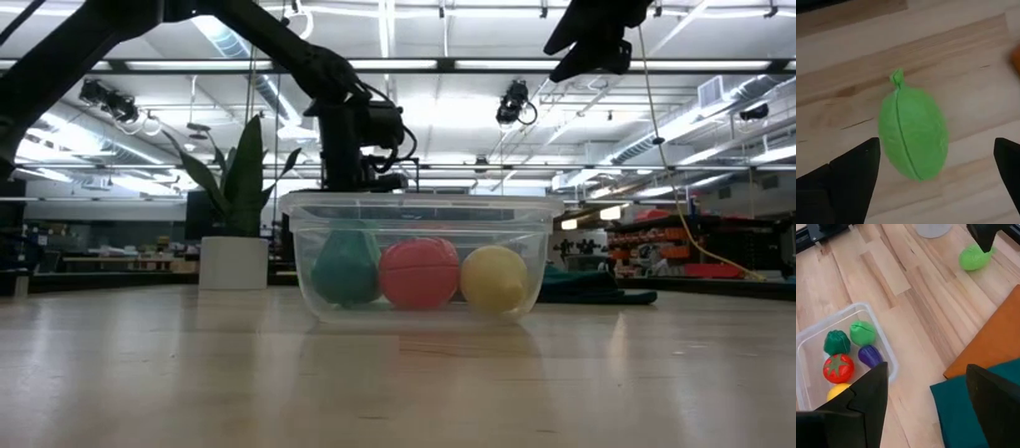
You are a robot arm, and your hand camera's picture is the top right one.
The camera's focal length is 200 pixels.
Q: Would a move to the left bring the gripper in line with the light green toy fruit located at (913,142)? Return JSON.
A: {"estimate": true}
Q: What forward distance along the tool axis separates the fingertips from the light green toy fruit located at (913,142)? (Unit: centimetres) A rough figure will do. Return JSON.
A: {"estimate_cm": 2}
